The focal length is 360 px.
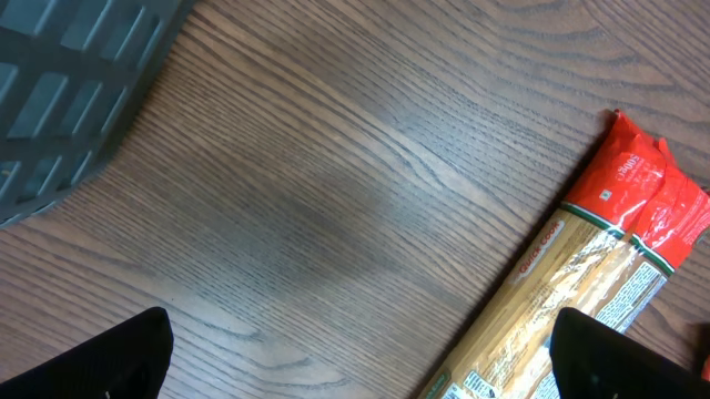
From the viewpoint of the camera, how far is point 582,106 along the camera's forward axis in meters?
0.232

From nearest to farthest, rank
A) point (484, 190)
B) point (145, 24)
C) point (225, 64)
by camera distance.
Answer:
point (145, 24) < point (225, 64) < point (484, 190)

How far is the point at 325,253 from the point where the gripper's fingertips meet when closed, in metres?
0.143

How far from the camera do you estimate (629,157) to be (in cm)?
21.7

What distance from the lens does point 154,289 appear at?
234 millimetres

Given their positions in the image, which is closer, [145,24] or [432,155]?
[145,24]

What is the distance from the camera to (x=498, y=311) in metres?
0.231

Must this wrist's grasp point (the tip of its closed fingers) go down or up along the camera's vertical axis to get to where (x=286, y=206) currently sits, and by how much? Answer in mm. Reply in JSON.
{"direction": "up", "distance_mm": 30}

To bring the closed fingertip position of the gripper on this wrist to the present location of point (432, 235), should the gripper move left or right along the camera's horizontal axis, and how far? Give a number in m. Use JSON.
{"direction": "right", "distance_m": 0.051}

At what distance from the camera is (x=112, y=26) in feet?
0.546

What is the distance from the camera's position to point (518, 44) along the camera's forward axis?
0.225m

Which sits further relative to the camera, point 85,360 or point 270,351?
point 270,351

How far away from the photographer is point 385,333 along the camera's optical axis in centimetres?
24.8

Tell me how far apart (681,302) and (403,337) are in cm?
20.3

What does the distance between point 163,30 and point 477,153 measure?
0.659 ft

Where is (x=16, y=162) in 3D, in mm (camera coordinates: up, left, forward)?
(17, 151, 157)

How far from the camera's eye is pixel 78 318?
234mm

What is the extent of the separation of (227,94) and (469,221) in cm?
17.4

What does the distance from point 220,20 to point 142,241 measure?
0.478 ft

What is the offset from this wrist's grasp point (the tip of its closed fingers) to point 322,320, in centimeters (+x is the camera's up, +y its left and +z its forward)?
(-4.8, 2.3, 14.9)

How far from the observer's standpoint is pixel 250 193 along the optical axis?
229 millimetres

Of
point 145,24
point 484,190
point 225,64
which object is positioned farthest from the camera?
point 484,190

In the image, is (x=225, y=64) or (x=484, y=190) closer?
(x=225, y=64)

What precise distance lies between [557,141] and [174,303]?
0.897 ft

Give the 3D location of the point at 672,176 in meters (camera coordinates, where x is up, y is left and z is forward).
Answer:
(0.015, -0.194, 0.219)

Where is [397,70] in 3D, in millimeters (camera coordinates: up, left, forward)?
(81, -25, 223)

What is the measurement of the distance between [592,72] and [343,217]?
18.6cm
